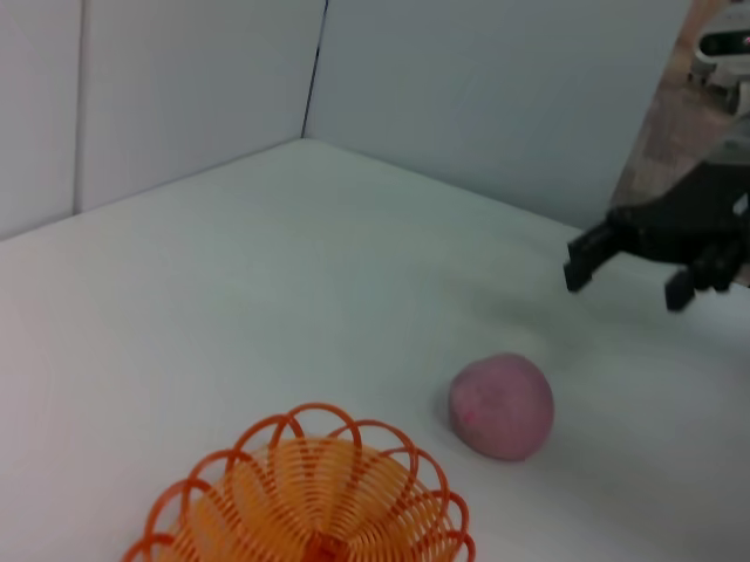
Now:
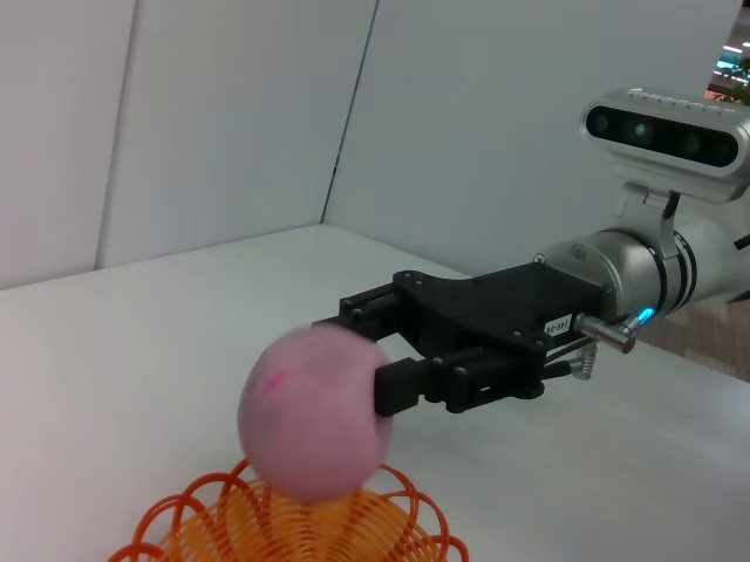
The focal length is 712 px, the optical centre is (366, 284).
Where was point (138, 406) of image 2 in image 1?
[135, 367]
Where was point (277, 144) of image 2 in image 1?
[251, 61]
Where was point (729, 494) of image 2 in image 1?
[715, 408]
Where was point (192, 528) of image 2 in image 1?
[201, 507]
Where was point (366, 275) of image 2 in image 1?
[352, 196]
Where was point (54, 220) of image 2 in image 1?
[27, 170]
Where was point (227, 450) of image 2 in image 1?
[228, 407]
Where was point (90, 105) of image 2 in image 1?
[51, 45]
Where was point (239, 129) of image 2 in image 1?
[210, 50]
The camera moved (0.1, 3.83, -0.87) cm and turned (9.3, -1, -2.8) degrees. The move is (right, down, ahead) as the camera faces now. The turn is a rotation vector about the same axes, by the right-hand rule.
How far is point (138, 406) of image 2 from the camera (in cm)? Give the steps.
In image 1: (135, 367)
Lens distortion: small
Corrected for the turn = (135, 367) rotated by (-9.3, 1, 2.8) degrees = (135, 475)
Parallax in y = 475 - 406 = 69 px
Pixels from centre = 475 - 284 = 191 px
Depth = (focal length × move down - pixels from centre × move ahead) / parallax = (712 × 3.83 - 191 × (-0.87)) / 69 = (2726.96 - (-166.17)) / 69 = 2893.13 / 69 = 41.9 cm
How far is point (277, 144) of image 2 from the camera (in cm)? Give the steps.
In image 1: (251, 61)
Lens distortion: small
Corrected for the turn = (251, 61) rotated by (-9.3, 1, 2.8) degrees = (276, 178)
Parallax in y = 178 - 144 = 34 px
Pixels from centre = 178 - 284 = -106 px
Depth = (focal length × move down - pixels from centre × move ahead) / parallax = (712 × 3.83 - (-106) × (-0.87)) / 34 = (2726.96 - 92.22) / 34 = 2634.74 / 34 = 77.5 cm
